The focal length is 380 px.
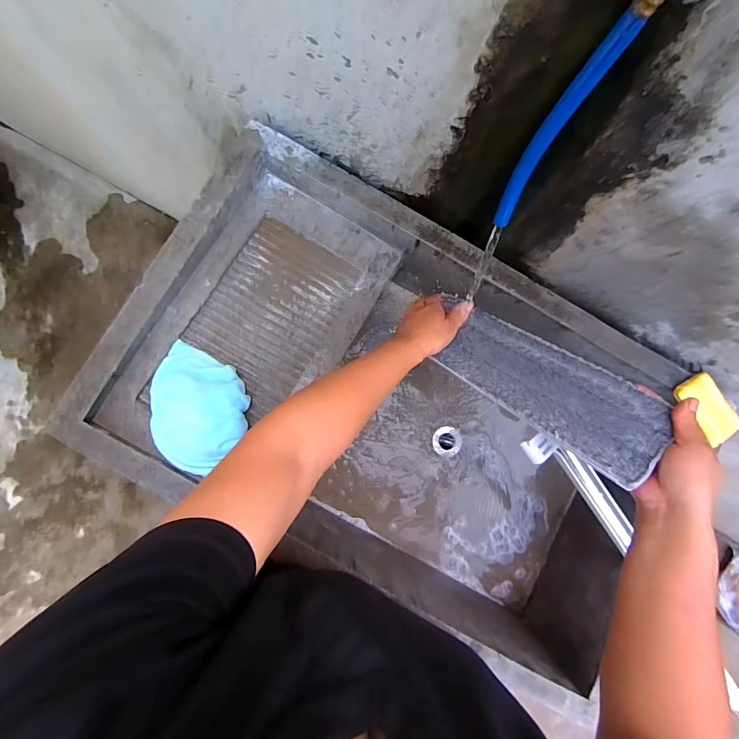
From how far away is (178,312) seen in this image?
21.87 inches

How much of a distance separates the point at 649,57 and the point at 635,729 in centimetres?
54.8

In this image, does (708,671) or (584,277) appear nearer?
(708,671)

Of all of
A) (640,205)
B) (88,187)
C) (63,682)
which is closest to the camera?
(63,682)

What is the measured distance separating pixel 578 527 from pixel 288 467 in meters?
0.595

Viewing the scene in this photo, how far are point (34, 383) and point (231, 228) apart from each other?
1.166 metres

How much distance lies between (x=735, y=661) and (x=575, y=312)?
1.507 meters

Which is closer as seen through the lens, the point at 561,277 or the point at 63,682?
the point at 63,682

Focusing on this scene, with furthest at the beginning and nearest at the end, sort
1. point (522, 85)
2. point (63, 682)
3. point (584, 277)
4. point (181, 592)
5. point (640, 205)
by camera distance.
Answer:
point (584, 277) → point (640, 205) → point (522, 85) → point (181, 592) → point (63, 682)

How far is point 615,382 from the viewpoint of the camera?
424 mm

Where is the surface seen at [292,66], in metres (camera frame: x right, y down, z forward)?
(-0.093, -0.365, 0.455)

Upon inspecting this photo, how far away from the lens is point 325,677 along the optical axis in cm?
22.1

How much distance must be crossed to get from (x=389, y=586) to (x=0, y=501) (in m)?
1.397

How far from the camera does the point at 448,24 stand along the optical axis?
12.92 inches

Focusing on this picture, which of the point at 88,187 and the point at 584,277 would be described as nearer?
the point at 584,277

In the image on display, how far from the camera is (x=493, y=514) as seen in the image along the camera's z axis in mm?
725

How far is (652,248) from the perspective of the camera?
432 millimetres

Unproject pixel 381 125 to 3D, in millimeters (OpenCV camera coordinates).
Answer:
(15, -305, 473)

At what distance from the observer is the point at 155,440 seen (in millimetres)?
520

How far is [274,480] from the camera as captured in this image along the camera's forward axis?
30.2 centimetres

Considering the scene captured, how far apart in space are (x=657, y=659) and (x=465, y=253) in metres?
0.506

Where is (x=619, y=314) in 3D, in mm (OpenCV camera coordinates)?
(381, -84, 575)

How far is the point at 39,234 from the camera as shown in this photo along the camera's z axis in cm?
128.6
